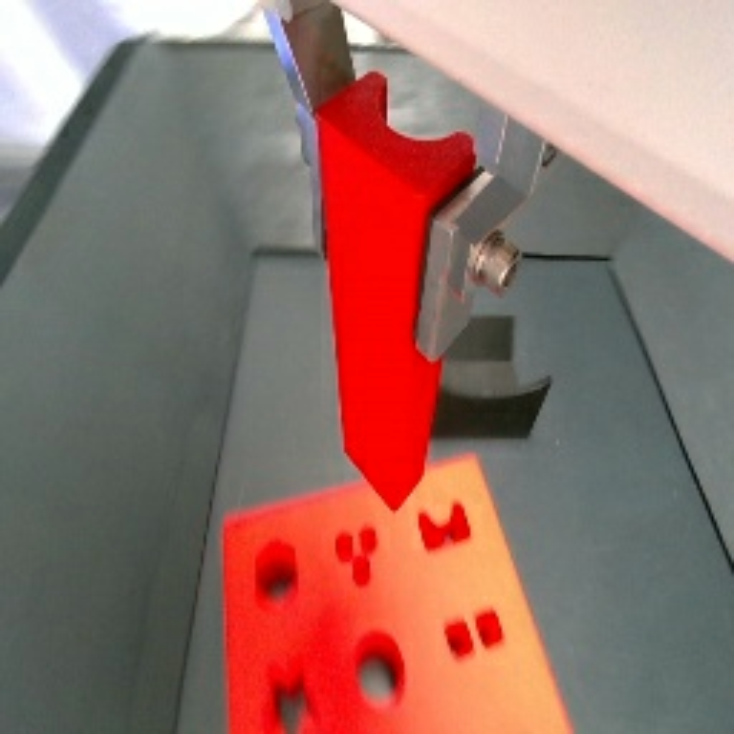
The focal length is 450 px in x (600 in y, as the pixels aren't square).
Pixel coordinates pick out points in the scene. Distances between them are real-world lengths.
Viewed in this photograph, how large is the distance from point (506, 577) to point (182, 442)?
0.30m

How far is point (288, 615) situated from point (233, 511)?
12.0cm

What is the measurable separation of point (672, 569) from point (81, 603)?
50.0 centimetres

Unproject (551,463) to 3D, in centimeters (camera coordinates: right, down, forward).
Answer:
(20.3, 7.3, 46.9)

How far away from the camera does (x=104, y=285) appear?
40.7cm

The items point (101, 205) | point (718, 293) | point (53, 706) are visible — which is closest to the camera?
point (53, 706)

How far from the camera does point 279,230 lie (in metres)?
0.61

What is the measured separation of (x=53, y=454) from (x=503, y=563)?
352mm

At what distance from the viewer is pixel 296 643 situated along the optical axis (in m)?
0.33

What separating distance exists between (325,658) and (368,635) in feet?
0.11

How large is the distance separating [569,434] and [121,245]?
1.593ft

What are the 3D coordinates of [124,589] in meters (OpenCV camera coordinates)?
(-0.178, 0.125, 0.339)

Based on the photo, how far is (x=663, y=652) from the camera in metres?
0.38

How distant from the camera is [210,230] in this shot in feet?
1.80

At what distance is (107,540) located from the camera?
34.0 cm

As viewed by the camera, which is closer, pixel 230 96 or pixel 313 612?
pixel 313 612

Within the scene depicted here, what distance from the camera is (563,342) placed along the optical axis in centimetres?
55.4

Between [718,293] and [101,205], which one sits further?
[718,293]

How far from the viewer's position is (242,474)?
0.45 meters

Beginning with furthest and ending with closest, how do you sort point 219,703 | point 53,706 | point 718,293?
1. point 718,293
2. point 219,703
3. point 53,706

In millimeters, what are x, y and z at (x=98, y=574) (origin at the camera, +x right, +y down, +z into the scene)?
(-191, 113, 327)

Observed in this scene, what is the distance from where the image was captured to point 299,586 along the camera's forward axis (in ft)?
1.14

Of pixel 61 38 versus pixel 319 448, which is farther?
pixel 61 38
